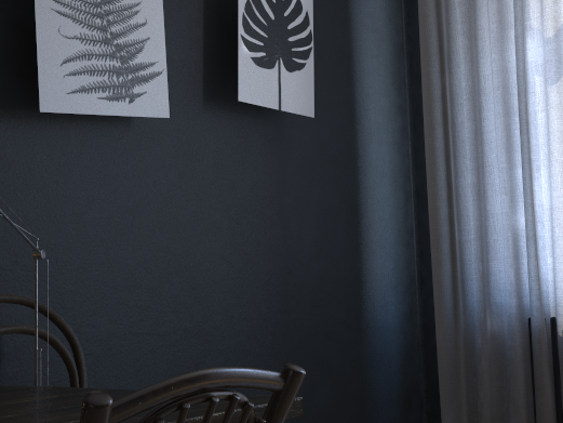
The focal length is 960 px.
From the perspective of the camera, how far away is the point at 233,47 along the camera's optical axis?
11.1 feet

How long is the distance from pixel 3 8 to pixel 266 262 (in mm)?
1255

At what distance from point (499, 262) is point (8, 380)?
1927mm

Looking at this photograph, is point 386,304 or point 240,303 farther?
point 386,304

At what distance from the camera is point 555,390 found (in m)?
3.54

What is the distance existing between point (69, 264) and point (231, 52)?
3.28 feet

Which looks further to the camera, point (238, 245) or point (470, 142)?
point (470, 142)

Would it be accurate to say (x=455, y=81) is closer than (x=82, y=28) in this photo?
No

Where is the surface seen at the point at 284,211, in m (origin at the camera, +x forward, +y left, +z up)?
(3.52, -0.01, 0.00)

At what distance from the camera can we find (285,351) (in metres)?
3.46

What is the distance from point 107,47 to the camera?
2.83 meters

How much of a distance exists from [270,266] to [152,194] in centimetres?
59

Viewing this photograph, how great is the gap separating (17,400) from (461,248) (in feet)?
7.83

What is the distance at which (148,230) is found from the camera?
9.93ft

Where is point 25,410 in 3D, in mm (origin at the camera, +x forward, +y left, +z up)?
(1625, 412, -321)

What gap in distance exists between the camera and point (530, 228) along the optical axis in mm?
3594

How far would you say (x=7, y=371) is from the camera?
263cm

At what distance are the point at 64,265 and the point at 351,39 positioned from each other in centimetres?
168

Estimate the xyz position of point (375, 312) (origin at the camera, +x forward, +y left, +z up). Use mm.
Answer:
(3896, -383, -407)

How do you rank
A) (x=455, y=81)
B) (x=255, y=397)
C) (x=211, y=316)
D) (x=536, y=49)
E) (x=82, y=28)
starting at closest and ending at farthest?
(x=255, y=397), (x=82, y=28), (x=211, y=316), (x=536, y=49), (x=455, y=81)

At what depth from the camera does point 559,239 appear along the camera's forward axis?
351 cm

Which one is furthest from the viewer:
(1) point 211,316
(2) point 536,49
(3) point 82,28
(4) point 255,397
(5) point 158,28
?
(2) point 536,49

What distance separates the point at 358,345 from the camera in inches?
149
